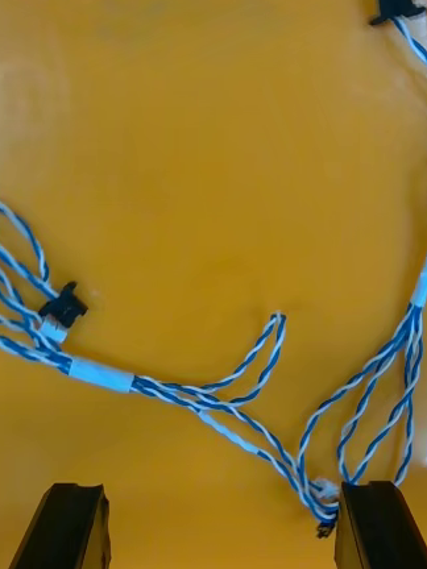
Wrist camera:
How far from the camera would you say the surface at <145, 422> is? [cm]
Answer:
17.7 centimetres from the camera.
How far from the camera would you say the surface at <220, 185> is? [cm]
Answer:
Close to 15.4 centimetres.
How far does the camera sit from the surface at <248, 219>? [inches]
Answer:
The camera is 6.2 inches from the surface at <248, 219>.
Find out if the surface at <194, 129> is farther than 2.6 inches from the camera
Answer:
yes
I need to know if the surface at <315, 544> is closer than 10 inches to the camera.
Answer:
yes
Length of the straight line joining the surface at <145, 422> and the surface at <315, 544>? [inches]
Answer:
Around 3.1 inches, point to point.
